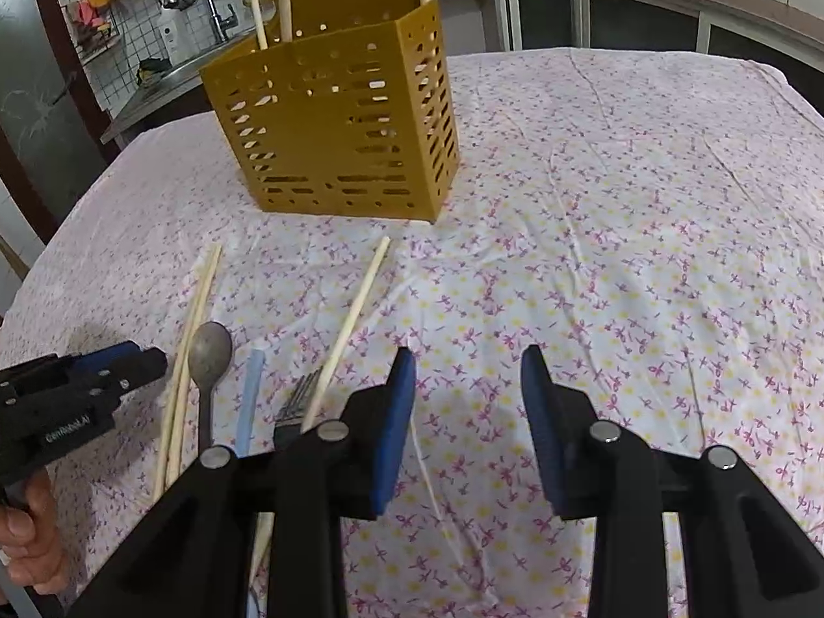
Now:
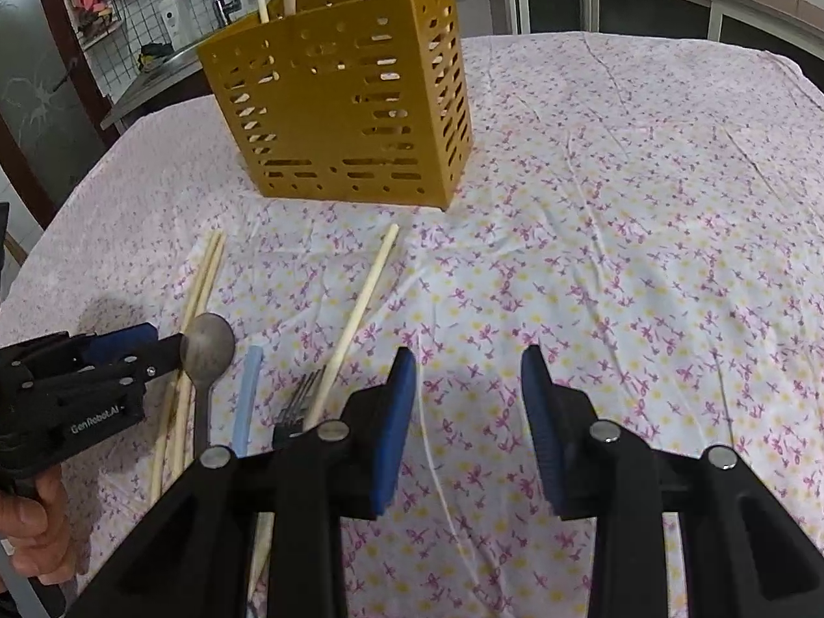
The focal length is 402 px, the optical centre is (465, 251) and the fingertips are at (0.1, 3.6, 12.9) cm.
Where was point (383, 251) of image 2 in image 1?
[375, 261]
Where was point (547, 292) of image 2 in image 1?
[526, 297]
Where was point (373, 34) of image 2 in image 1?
[364, 59]
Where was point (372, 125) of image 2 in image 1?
[365, 144]
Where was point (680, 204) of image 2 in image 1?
[656, 213]
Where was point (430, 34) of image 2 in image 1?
[417, 58]
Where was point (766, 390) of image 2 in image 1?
[737, 386]
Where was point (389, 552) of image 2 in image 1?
[380, 536]
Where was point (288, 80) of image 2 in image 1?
[285, 102]
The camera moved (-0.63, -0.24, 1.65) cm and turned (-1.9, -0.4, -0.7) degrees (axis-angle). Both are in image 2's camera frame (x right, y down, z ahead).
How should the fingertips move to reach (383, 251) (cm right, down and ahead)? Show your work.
In image 1: (375, 261)
Lens distortion: small
With the camera's turn undone = (375, 261) rotated by (1.9, 0.4, 0.7) degrees = (378, 247)
Parallax in x = 378 - 383 = -5 px, too small to triangulate
Depth by eye ~ 21.8 cm
Right of the camera = (x - centre x) * depth / focal length = (383 - 465) * 21.8 / 402 = -4.4 cm
Down from the camera = (y - centre y) * depth / focal length = (251 - 251) * 21.8 / 402 = 0.0 cm
From the fingertips = (right, down, depth) - fingertips = (-4.4, 0.0, 21.8) - (0.1, 3.6, 12.9) = (-4.5, -3.6, 8.9) cm
Is that point where the fingertips would close? no
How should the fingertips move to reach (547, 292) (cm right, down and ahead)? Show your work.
In image 1: (526, 297)
Lens distortion: small
With the camera's turn undone = (526, 297) rotated by (1.9, 0.4, 0.7) degrees = (528, 284)
Parallax in x = 528 - 547 = -19 px
Pixels from centre = 528 - 465 = 63 px
Depth = (focal length * move right - pixels from centre * move ahead) / parallax = (402 * (-0.63) - 63 * 1.65) / (-19) = (-253.26 - 103.95) / (-19) = -357.21 / (-19) = 18.8 cm
Right of the camera = (x - centre x) * depth / focal length = (547 - 465) * 18.8 / 402 = 3.8 cm
Down from the camera = (y - centre y) * depth / focal length = (292 - 251) * 18.8 / 402 = 1.9 cm
From the fingertips = (right, down, depth) - fingertips = (3.8, 1.9, 18.8) - (0.1, 3.6, 12.9) = (3.7, -1.7, 5.9) cm
Is that point where the fingertips would close? no
